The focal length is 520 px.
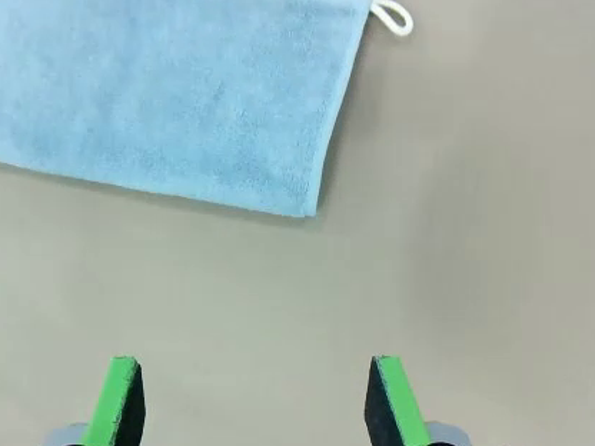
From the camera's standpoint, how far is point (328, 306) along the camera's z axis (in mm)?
346

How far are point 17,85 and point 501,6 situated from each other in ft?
1.180

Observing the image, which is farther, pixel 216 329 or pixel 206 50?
pixel 216 329

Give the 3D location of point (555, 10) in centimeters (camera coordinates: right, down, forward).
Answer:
(17.5, -14.2, 29.9)

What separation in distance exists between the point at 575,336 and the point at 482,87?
17.9 cm

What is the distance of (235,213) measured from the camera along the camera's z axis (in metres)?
0.348

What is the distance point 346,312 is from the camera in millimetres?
344

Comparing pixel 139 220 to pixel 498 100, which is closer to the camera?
pixel 498 100

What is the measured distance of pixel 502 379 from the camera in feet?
1.091

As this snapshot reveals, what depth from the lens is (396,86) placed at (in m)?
0.323

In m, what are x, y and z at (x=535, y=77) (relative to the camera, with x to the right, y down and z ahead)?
(0.157, -0.095, 0.307)

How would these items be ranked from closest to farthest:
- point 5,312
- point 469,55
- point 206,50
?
point 469,55 → point 206,50 → point 5,312

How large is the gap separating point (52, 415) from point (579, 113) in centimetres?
47.5

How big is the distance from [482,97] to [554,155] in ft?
0.197

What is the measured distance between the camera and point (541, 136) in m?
0.311

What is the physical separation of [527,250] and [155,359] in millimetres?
276

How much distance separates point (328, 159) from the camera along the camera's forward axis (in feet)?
1.098

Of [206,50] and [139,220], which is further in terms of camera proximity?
[139,220]

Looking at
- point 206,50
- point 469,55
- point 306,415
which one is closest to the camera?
point 469,55

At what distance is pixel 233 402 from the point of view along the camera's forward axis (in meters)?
0.365

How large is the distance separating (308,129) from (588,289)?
21.9cm

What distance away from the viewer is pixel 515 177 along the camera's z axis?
317 millimetres

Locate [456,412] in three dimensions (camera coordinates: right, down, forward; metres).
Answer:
(0.116, 0.132, 0.340)
